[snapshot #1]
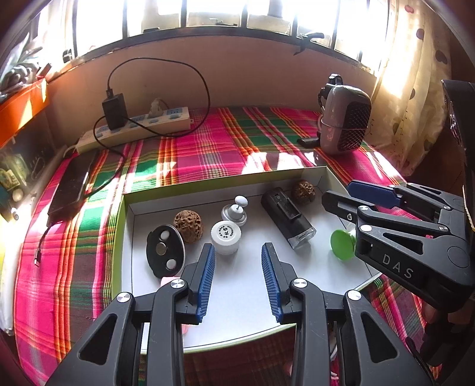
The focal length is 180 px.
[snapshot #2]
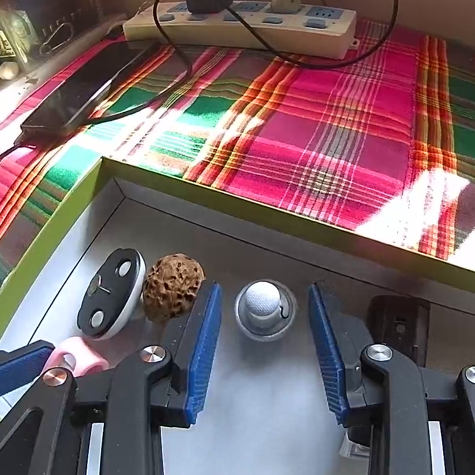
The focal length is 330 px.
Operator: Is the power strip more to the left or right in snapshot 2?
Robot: Right
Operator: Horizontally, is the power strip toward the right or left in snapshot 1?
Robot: Left
